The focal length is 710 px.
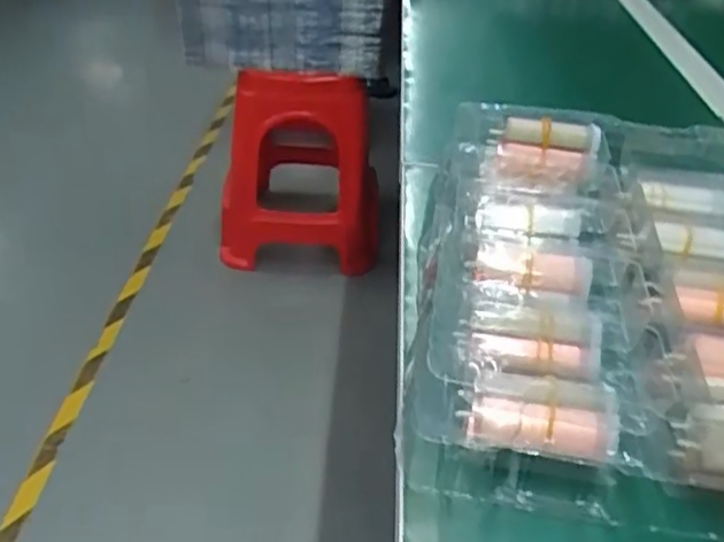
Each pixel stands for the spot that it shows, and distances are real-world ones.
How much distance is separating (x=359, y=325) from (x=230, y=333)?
273 millimetres

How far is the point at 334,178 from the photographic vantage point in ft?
4.13

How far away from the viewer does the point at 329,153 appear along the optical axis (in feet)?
3.84

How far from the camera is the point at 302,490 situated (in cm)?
102.1

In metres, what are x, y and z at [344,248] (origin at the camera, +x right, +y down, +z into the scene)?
(-0.030, -0.038, 1.208)

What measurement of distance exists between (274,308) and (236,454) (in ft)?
0.99

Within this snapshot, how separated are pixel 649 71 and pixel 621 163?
58.7cm

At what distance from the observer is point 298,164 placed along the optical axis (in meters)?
1.25

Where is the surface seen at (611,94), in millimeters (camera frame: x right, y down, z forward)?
(345, -243, 974)

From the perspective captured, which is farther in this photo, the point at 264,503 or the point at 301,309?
the point at 301,309

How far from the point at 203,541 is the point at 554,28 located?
32.58 inches

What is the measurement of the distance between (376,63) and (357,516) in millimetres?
620

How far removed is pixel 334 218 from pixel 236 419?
0.36 m

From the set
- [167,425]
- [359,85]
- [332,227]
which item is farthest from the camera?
[332,227]

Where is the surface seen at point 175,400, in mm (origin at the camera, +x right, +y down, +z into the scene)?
(-283, 196, 1071)

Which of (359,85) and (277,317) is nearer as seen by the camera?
(359,85)

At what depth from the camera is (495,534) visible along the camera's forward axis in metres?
0.30

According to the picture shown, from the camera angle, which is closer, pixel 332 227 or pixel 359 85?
pixel 359 85

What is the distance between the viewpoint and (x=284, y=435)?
109.6 cm

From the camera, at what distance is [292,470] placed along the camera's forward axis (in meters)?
1.04

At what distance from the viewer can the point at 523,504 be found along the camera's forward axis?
30.2 centimetres

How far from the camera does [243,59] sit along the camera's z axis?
89.7 centimetres

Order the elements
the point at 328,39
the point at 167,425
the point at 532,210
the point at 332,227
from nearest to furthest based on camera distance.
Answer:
the point at 532,210, the point at 328,39, the point at 167,425, the point at 332,227
